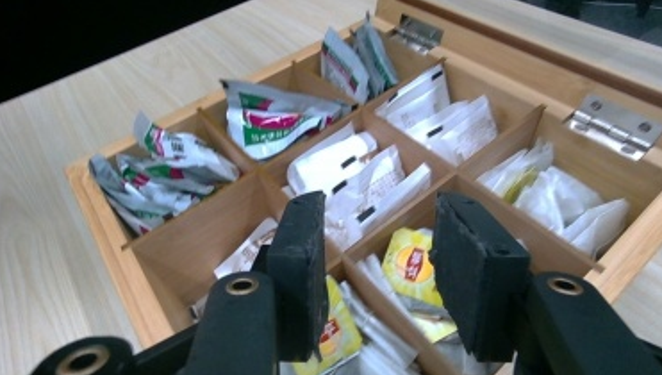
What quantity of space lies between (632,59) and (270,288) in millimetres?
423

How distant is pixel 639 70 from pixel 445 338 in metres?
0.333

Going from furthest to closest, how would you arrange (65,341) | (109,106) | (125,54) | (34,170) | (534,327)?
(125,54) → (109,106) → (34,170) → (65,341) → (534,327)

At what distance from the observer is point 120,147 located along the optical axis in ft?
0.733

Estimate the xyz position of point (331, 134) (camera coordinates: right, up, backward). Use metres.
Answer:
(0.000, 0.029, -0.214)

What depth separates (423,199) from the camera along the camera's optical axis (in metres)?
0.173

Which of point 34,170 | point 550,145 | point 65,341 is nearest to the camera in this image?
point 550,145

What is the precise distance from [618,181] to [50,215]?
1.232 feet

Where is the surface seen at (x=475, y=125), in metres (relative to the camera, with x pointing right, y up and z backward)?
(0.085, 0.036, -0.224)

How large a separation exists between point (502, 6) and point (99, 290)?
18.66 inches

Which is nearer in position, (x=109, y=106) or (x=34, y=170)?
(x=34, y=170)

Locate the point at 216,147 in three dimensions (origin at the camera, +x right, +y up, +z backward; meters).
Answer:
(-0.068, 0.024, -0.237)

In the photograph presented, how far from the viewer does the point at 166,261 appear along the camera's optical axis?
0.194 meters

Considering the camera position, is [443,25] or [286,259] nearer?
[286,259]

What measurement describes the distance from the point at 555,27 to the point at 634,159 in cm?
27.8

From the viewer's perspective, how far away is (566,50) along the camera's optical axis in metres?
0.365

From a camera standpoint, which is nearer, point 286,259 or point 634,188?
point 286,259

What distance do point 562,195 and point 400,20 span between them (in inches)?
6.71

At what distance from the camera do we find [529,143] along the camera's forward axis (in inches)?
8.45

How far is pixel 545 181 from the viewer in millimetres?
173

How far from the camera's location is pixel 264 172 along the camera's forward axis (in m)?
0.194

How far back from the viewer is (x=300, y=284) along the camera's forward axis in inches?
2.76

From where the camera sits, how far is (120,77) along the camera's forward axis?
0.421 metres
